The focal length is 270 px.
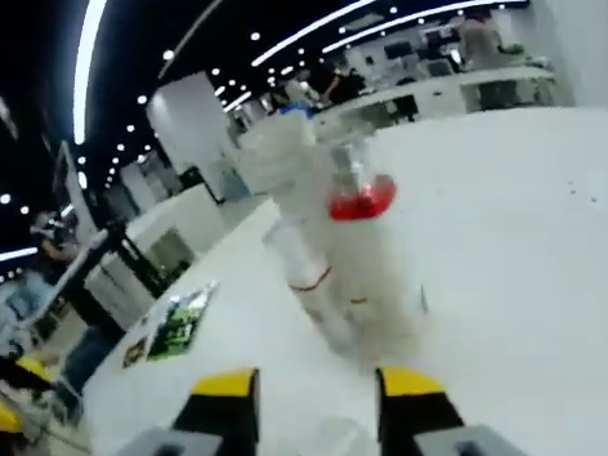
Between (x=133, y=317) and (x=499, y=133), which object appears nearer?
(x=499, y=133)

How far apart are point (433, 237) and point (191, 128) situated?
15.456 feet

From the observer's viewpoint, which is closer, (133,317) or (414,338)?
(414,338)

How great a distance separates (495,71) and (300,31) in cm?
388.8

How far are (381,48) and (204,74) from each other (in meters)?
3.540

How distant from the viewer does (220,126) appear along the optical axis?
4.449 metres

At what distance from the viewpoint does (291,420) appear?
17.3cm

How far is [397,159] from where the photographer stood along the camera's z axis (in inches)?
22.43

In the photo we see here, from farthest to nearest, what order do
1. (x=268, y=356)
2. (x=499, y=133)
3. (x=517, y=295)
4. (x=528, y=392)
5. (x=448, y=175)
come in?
(x=499, y=133)
(x=448, y=175)
(x=268, y=356)
(x=517, y=295)
(x=528, y=392)

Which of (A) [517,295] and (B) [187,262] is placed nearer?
(A) [517,295]

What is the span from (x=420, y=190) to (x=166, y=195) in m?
5.741

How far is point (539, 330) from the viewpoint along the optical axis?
0.131 metres

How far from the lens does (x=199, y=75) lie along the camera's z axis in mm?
4138

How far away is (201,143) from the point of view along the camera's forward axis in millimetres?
4255

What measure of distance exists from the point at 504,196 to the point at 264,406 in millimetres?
370

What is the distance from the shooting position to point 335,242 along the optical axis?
0.172 meters

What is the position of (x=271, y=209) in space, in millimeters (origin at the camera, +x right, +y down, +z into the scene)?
(-79, -46, 647)

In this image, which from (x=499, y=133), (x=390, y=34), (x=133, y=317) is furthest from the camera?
(x=390, y=34)

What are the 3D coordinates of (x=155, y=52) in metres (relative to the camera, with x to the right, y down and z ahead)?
(-2.150, -2.566, 2.818)

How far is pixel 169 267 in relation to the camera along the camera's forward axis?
2.122 m

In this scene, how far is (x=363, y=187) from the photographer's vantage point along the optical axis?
0.147 meters

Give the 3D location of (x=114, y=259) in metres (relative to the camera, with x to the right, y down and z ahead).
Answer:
(-1.219, 0.172, 1.405)

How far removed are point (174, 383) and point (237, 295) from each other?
158 mm
